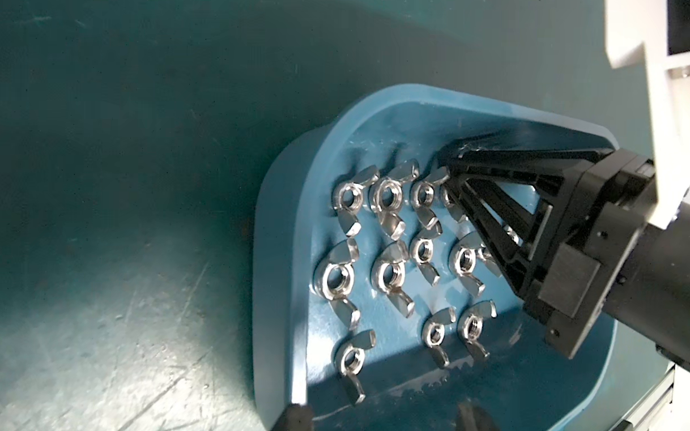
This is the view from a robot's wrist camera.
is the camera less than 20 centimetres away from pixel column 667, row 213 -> yep
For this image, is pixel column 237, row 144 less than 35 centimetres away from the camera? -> yep
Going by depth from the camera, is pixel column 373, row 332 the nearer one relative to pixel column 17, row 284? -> nope
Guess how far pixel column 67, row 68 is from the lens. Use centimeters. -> About 13.1 centimetres.
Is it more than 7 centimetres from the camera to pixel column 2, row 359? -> yep
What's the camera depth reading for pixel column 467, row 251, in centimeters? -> Roughly 23.7 centimetres from the viewpoint.
